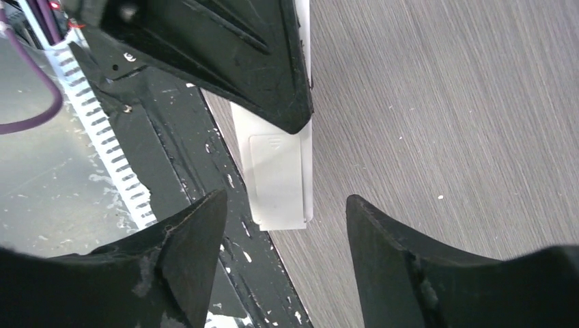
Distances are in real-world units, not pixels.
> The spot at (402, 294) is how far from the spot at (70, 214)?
approx 36.7 cm
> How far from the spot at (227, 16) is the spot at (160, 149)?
Roughly 24.9 cm in a straight line.
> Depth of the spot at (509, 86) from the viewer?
It's 30.7 cm away.
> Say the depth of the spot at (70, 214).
Close to 32.2 cm.
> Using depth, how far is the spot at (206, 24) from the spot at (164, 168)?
Looks like 24.8 cm.
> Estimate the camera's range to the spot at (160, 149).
It's 31.3 cm away.
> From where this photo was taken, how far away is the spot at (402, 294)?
Roughly 7.6 cm from the viewpoint.
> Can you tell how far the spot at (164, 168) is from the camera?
Roughly 31.6 cm from the viewpoint.
